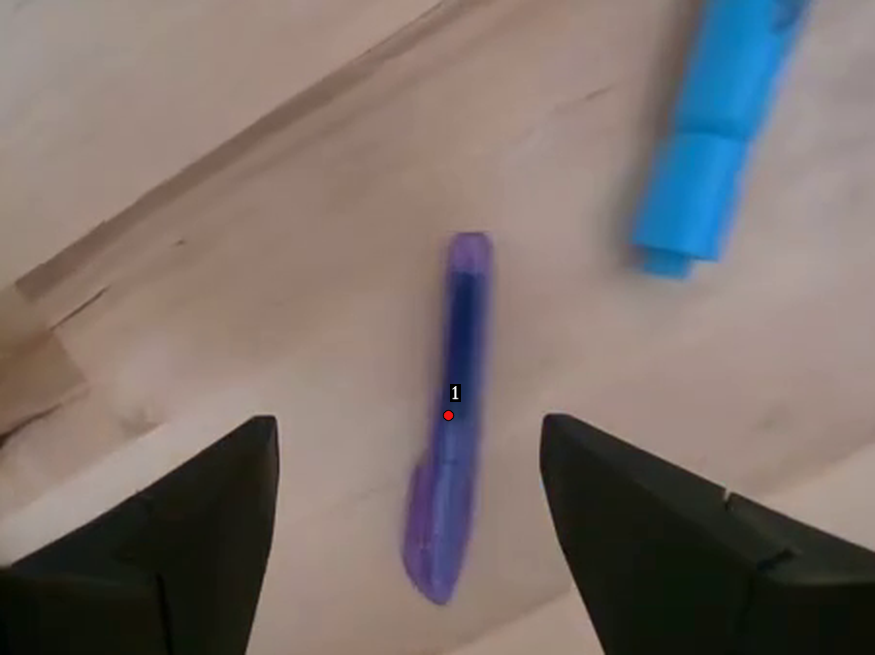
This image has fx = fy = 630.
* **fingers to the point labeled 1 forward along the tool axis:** 1.5 inches.
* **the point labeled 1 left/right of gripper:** Right.
